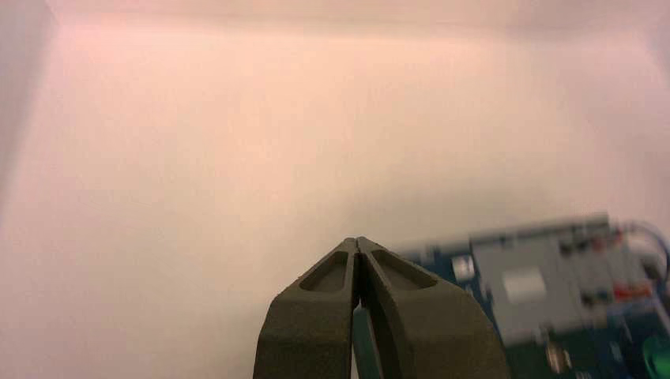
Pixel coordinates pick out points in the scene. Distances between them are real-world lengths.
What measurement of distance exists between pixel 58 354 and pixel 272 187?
28.2 cm

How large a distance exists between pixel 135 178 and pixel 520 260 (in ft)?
1.530

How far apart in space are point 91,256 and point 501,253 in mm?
458

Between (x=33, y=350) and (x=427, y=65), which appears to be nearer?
(x=33, y=350)

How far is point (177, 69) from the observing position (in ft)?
1.637

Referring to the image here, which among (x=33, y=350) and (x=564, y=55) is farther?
(x=564, y=55)

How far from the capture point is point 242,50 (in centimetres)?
53.3

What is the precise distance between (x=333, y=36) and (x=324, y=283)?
0.562 meters

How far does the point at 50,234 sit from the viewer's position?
38.3cm

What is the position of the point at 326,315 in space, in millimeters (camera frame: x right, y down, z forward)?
(-2, 27, 76)

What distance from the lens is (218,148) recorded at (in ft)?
1.508

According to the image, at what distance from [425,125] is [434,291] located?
47.9 cm

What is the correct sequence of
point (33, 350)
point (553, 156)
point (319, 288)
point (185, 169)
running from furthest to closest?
point (553, 156), point (185, 169), point (33, 350), point (319, 288)

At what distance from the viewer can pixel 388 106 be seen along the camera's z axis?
534mm

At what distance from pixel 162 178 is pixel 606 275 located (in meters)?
0.541

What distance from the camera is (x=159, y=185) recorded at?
0.426 metres

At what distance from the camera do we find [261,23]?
560mm

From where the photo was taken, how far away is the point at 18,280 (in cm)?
36.0

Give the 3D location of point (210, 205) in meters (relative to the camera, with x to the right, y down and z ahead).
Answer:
(-0.154, 0.017, 0.427)

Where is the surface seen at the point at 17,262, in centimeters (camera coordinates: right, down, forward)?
(-34.2, 7.6, 36.7)

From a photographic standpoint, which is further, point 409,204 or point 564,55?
point 564,55

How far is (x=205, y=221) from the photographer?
418mm

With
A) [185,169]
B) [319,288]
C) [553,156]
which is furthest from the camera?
[553,156]
